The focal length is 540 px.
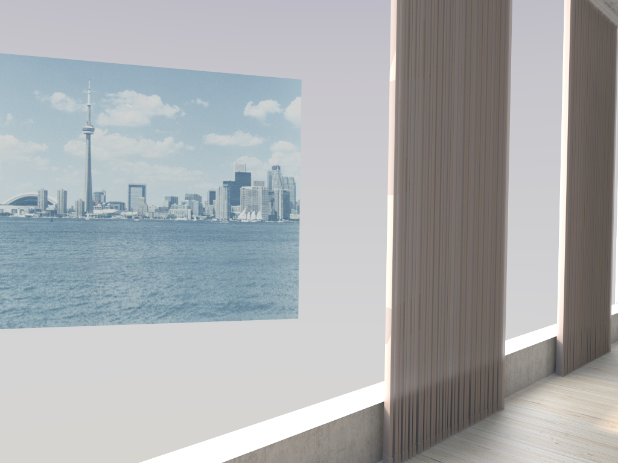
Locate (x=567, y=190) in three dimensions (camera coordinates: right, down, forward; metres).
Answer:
(1.80, -0.28, 3.73)

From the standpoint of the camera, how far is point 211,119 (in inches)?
1235

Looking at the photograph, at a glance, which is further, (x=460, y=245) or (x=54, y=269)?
(x=54, y=269)

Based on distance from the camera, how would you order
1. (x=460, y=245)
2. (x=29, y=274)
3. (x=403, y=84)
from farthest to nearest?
(x=29, y=274)
(x=460, y=245)
(x=403, y=84)

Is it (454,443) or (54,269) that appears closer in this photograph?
(454,443)

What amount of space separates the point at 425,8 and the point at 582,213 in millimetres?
2319

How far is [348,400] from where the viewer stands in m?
2.40

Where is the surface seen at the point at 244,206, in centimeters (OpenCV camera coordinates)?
(-388, -150, 3198)

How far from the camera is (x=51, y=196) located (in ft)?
95.7

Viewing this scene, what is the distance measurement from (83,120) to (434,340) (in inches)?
1209

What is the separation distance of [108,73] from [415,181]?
31041 mm

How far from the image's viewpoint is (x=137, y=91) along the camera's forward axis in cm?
3027

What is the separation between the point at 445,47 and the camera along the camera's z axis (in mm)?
2555

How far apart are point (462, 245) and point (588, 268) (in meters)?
1.95

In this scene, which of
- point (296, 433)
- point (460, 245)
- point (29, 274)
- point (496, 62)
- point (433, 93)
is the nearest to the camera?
point (296, 433)

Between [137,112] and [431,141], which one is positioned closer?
[431,141]

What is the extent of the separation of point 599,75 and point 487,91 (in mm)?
1912

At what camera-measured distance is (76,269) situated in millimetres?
29613

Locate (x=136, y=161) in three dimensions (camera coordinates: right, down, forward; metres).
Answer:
(-9.79, -3.98, 30.30)

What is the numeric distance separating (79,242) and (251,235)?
31.5ft

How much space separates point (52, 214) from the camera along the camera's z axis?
2922 centimetres

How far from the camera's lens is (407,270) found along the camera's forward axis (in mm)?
2350

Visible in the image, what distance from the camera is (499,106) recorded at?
2.96 metres
